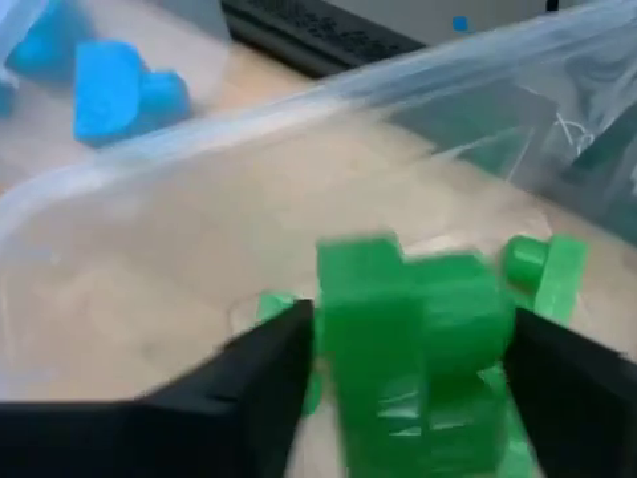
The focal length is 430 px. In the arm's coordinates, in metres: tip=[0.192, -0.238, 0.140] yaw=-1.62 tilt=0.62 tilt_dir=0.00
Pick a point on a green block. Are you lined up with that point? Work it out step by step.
Green block: at (406, 319)
Spot straight below the gripper: (412, 312)
Offset right in the image ≈ -0.003 m
Offset up in the image ≈ -0.004 m
Image right, in the arm's axes = (cos(yaw), sin(yaw)) = (cos(-1.62), sin(-1.62)) = (-0.049, -0.999)
Image up, in the arm's axes = (-sin(yaw), cos(yaw)) = (0.999, -0.049)
Move = offset right × image right + offset up × image up = -0.003 × (-0.049, -0.999) + (-0.004) × (0.999, -0.049) = (-0.004, 0.003) m
Goal = tip + move = (0.192, -0.238) + (-0.004, 0.003) = (0.188, -0.235) m
Length of the move = √((-0.004)² + 0.003²) = 0.005 m
Lined up (within 0.02 m)? 0.005 < 0.02, so yes
